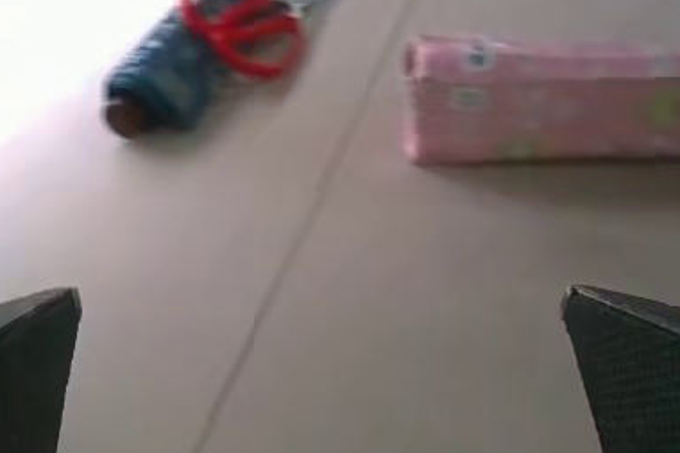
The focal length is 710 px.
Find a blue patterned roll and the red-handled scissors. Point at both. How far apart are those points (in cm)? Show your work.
Blue patterned roll: pixel (169, 79), depth ≈ 43.2 cm
Red-handled scissors: pixel (260, 17), depth ≈ 48.7 cm
Offset across the image ≈ 8.2 cm
Depth offset = 48.7 − 43.2 = 5.5 cm
Total distance = √(offset across the image² + depth offset²) = √(8.2² + 5.5²) = 9.9 cm
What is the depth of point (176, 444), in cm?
29.8
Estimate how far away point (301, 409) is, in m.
0.301
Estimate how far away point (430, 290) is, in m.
0.333
